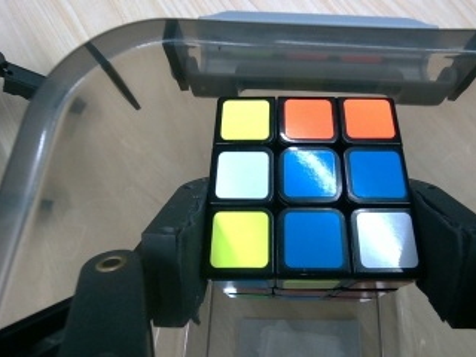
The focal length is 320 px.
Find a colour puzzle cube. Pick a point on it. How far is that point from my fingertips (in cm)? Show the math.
Where the fingertips would meet: at (301, 197), depth ≈ 11.2 cm
Colour puzzle cube: at (310, 240), depth ≈ 8.5 cm
Forward = object depth − fingertip depth = 8.5 − 11.2 = -2.7 cm
Right of the fingertips ≈ 0.0 cm
Down from the fingertips ≈ 1.0 cm
Distance = √(forward² + right² + down²) = √((-2.7)² + 0.0² + 1.0²) = 2.9 cm
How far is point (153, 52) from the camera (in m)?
0.098
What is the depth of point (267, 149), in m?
0.095
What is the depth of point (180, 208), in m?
0.080
